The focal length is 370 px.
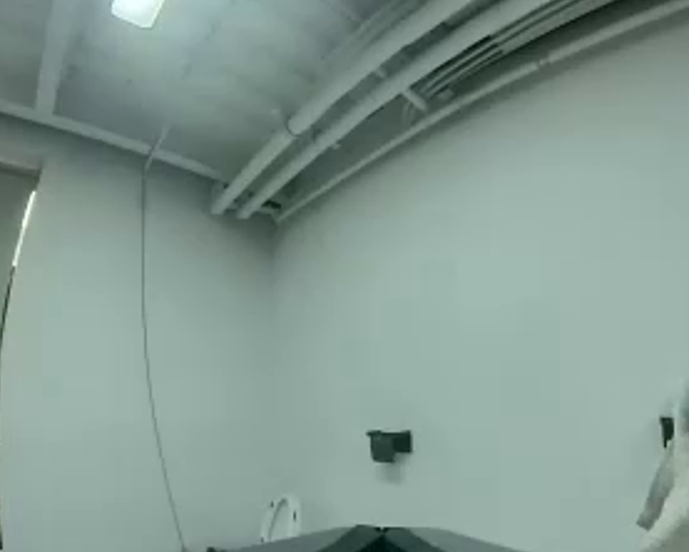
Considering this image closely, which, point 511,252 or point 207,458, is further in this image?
point 207,458

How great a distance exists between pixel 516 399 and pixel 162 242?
2198 mm

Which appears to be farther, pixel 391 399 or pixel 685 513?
pixel 391 399

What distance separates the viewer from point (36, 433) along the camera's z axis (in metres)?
1.523

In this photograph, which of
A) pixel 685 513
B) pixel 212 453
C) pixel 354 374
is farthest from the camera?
pixel 212 453

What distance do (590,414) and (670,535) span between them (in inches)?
44.39

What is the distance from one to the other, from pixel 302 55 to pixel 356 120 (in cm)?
50.6

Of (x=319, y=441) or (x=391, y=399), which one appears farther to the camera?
(x=319, y=441)

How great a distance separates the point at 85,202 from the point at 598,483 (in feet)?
9.355

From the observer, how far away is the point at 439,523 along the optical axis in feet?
4.269

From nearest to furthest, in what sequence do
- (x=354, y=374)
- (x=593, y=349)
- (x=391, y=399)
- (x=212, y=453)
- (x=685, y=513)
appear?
(x=685, y=513)
(x=593, y=349)
(x=391, y=399)
(x=354, y=374)
(x=212, y=453)

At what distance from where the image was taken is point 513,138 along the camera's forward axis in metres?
1.476

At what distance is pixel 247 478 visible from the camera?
7.040 ft

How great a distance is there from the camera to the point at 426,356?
1560 millimetres

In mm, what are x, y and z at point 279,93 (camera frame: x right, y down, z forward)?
(-385, -1079, 2136)

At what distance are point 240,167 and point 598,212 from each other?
221.6cm

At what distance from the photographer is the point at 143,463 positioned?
5.964 ft

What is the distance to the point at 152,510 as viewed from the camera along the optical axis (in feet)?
5.729

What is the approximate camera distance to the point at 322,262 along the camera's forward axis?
7.507 ft

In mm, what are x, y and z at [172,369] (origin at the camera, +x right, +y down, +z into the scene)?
(-1042, 538, 2115)

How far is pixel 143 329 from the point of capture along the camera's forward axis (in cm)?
207.7

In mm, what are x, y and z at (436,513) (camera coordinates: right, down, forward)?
(374, 984, 1323)

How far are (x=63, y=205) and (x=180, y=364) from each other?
117.9 cm
